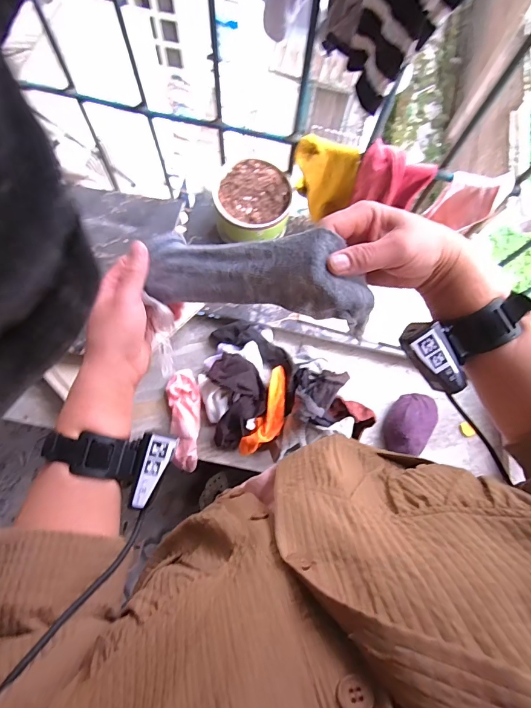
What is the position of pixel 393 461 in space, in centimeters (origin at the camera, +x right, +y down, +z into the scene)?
(13.1, 11.0, 40.4)

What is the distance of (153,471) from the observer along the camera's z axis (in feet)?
1.166

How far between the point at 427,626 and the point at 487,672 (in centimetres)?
4.8

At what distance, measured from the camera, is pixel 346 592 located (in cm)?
22.2

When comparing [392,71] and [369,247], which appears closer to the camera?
[369,247]

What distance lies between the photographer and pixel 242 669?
0.598 ft

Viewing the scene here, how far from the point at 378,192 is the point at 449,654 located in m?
0.576

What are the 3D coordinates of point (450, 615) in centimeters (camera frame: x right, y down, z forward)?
(8.7, 12.3, 18.6)

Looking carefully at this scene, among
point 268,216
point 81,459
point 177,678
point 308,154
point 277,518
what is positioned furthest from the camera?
point 268,216

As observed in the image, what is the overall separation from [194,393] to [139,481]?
309mm

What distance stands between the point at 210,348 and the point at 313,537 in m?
0.485

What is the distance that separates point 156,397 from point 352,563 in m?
0.501

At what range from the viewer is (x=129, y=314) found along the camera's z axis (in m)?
0.359

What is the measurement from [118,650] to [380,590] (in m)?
0.157

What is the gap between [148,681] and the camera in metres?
0.200

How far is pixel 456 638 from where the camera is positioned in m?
0.178

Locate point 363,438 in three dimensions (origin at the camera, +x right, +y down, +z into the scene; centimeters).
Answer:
(16.9, 14.5, 67.9)

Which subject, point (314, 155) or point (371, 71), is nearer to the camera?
point (371, 71)

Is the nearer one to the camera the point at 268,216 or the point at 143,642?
the point at 143,642

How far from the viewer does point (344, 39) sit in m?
0.403

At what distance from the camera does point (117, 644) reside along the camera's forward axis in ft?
0.783

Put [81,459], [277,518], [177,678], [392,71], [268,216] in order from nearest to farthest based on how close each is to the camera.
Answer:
[177,678] → [277,518] → [81,459] → [392,71] → [268,216]

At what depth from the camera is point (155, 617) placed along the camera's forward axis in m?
0.247
